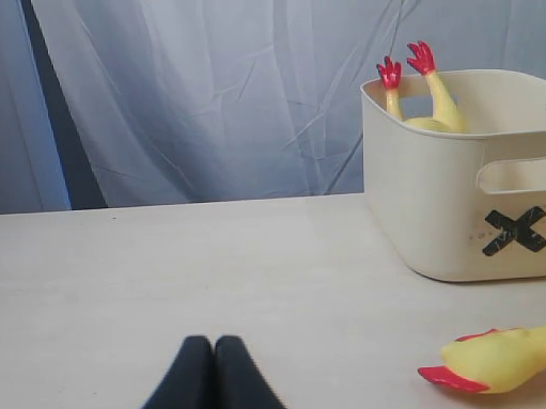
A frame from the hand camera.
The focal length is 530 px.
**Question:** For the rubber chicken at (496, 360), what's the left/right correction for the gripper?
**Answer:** right 7.5 in

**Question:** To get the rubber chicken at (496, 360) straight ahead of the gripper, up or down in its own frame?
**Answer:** down

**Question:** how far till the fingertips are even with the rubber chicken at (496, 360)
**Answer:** 8.1 in

